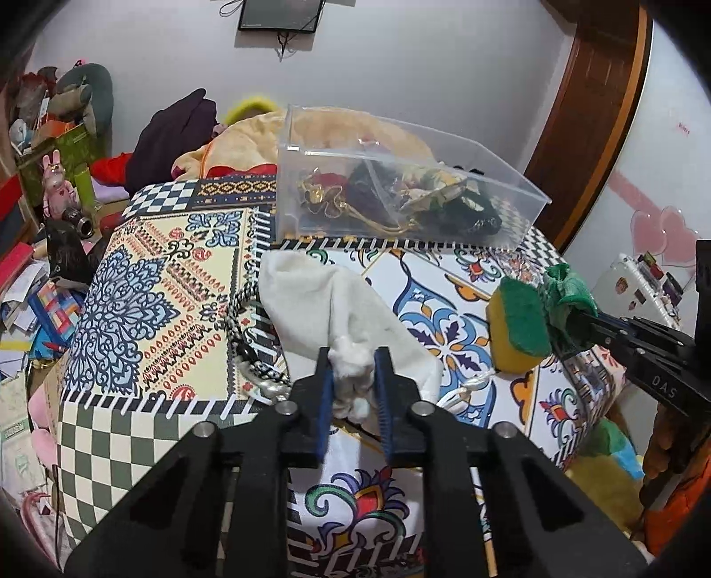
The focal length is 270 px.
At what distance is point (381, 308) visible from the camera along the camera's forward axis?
0.134 m

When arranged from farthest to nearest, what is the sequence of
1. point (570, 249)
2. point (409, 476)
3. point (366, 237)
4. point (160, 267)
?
point (570, 249) → point (366, 237) → point (160, 267) → point (409, 476)

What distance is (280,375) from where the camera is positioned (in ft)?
0.426

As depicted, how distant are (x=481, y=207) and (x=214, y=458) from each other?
24.3cm

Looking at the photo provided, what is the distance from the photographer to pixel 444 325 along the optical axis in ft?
0.572

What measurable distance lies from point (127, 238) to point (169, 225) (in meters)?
0.044

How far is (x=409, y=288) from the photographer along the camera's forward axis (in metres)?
0.194

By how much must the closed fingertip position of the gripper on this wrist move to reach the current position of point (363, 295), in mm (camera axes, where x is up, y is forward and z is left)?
(31, 3, -4)

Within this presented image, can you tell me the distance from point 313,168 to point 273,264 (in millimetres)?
68

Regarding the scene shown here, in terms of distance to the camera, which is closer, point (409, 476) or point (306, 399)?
point (306, 399)

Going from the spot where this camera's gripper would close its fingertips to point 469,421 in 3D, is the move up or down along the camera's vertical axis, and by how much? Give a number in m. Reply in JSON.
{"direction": "down", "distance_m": 0.039}

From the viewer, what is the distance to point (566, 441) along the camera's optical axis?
12.0 centimetres

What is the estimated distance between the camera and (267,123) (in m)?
0.663

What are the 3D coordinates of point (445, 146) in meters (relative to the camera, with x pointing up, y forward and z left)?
(0.188, 0.316, -0.120)

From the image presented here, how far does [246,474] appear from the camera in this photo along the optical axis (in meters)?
0.049

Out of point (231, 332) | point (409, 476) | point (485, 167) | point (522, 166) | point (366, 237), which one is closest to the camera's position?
point (409, 476)

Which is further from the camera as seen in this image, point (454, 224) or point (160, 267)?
point (454, 224)

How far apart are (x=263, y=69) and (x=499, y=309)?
5.126 feet

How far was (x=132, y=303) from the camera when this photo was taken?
13.6 cm

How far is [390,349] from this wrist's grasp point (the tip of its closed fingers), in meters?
0.018

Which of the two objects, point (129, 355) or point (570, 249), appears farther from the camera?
point (570, 249)

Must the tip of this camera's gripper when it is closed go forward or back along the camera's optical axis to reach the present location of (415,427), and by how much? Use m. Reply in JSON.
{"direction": "back", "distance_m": 0.059}

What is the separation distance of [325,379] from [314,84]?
159.8 centimetres

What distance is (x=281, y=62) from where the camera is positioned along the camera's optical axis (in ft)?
3.402

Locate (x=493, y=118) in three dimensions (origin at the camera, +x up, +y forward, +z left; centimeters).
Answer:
(125.7, 155.9, -101.8)

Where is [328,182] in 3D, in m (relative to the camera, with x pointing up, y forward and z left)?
(0.070, 0.174, 0.018)

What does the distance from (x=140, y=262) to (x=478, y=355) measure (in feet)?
0.829
